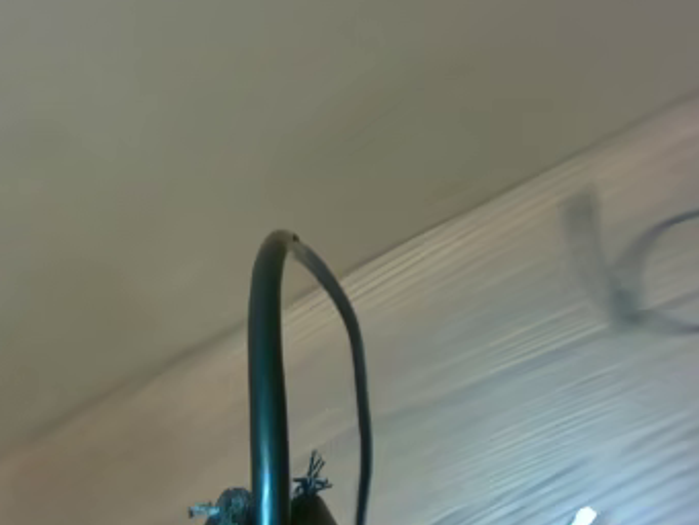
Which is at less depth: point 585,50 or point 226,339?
Point 585,50
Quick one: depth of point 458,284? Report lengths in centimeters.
Around 62.1 cm
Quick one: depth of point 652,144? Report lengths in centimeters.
Around 61.7 cm
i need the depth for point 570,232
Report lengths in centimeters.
Around 60.3 cm
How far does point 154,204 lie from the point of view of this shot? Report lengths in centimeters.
Around 54.2 cm
